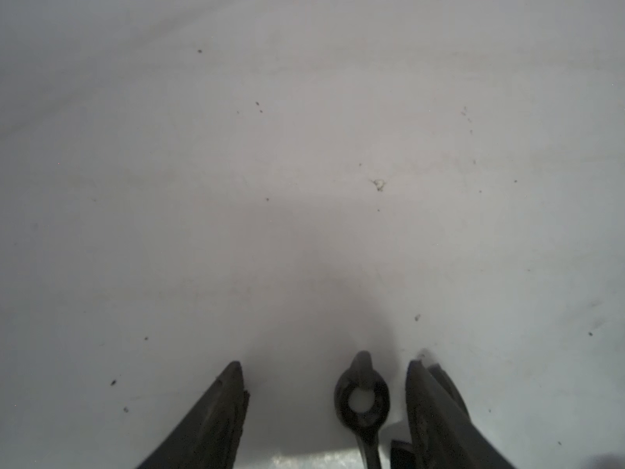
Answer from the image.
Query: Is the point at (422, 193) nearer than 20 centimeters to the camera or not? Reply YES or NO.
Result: YES
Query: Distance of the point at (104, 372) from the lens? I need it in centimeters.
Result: 9.9 centimeters
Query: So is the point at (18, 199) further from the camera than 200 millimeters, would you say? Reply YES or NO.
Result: NO
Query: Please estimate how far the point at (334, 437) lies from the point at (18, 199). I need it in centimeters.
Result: 14.3 centimeters
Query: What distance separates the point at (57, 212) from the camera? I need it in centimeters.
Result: 10.1 centimeters
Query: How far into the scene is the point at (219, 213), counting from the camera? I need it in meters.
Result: 0.103 meters
